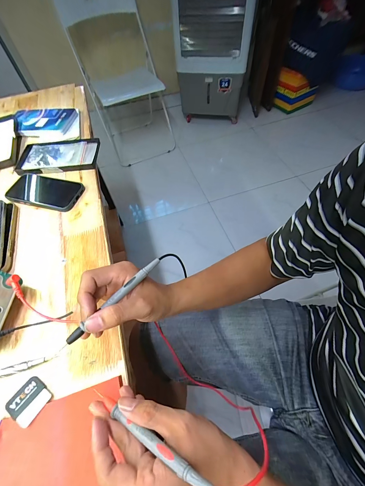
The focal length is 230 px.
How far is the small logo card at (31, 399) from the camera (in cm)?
26.9
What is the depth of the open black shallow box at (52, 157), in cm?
53.1
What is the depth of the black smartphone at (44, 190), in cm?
47.1
